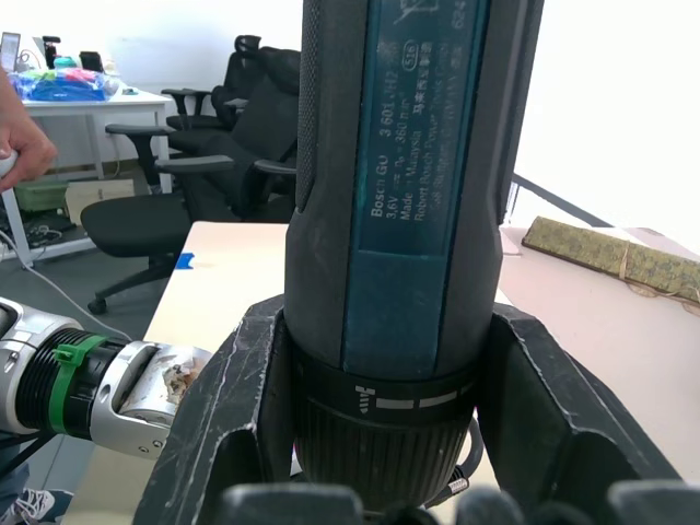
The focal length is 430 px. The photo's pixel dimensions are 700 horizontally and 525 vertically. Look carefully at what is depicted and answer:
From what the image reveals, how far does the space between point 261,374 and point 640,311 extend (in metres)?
0.57

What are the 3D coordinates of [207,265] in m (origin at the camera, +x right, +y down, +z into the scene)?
(-0.178, 0.007, 0.514)

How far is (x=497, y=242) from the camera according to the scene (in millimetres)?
68

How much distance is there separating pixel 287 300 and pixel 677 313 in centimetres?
59.4

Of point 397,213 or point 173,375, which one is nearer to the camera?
point 397,213

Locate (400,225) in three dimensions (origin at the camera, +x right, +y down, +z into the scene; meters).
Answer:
(0.006, -0.005, 0.062)

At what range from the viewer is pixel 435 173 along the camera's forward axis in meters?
0.06

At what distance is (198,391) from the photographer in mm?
62

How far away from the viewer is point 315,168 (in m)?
0.07

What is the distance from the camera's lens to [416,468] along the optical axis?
7.8cm

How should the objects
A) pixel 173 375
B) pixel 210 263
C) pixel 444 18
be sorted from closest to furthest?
pixel 444 18
pixel 173 375
pixel 210 263

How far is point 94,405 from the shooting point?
0.21 m

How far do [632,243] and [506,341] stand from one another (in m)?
0.62

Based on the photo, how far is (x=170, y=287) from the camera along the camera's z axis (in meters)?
0.47

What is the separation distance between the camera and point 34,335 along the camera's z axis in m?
0.23

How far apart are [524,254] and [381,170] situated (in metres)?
0.61

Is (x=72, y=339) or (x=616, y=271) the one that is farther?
(x=616, y=271)
